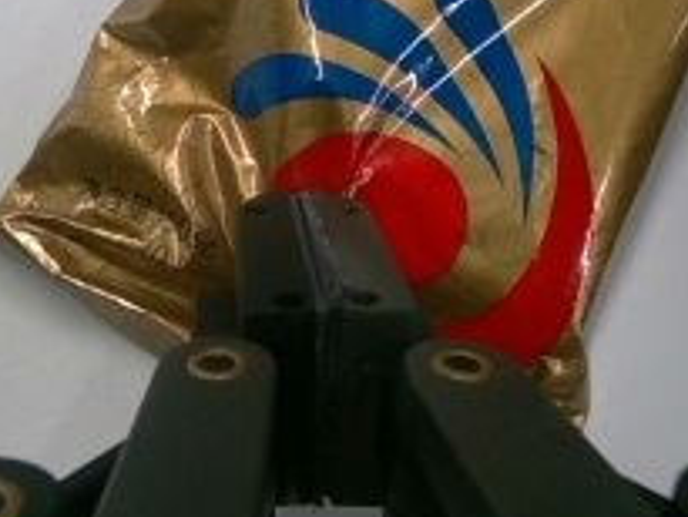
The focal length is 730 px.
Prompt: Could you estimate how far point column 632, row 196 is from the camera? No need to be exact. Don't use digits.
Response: one hundred two millimetres

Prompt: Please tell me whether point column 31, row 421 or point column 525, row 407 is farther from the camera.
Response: point column 31, row 421

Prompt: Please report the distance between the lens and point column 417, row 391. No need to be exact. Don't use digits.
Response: sixty-eight millimetres

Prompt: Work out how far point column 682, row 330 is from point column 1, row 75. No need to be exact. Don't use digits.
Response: one hundred twenty-three millimetres

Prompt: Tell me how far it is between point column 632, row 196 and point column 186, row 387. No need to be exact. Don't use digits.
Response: sixty-seven millimetres

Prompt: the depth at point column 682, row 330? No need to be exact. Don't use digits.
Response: one hundred seventeen millimetres

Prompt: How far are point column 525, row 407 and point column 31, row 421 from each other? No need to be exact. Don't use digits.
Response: seventy millimetres

